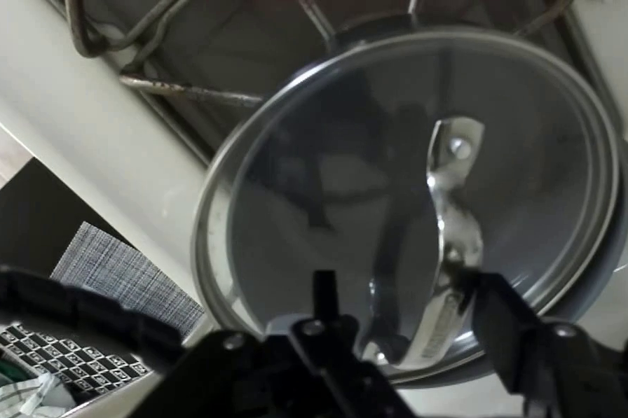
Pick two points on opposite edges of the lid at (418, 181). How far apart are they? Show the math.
Physical size ~ 15.7 cm
Opposite edges: (197, 219), (616, 148)
Size in pixels = sqrt((616 - 197)**2 + (219 - 148)**2) = 425 px
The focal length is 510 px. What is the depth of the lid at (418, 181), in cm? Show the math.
Depth = focal length * physical size / size in pixels = 510 * 15.7 / 425 = 18.8 cm
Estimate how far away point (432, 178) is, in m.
0.171
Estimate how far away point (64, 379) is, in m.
0.607
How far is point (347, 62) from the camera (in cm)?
16.0
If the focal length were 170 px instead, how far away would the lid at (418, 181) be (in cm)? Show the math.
Depth = focal length * physical size / size in pixels = 170 * 15.7 / 425 = 6.3 cm
